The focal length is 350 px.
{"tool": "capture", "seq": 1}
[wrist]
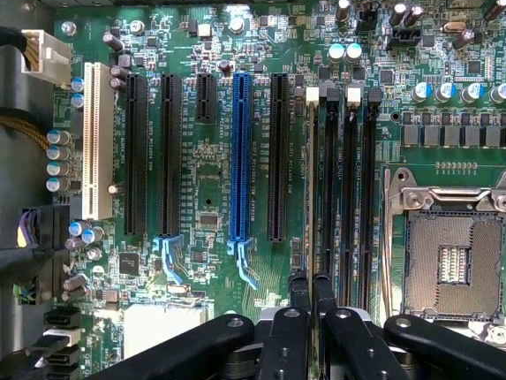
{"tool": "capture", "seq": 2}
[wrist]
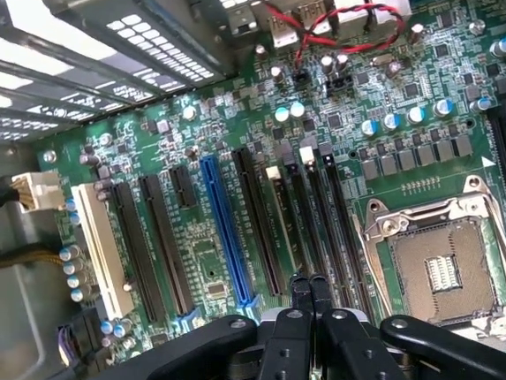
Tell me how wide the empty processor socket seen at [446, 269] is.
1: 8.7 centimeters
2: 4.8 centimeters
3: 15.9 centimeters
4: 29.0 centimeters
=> 2: 4.8 centimeters
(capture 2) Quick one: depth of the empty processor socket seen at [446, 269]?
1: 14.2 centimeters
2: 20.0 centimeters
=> 2: 20.0 centimeters
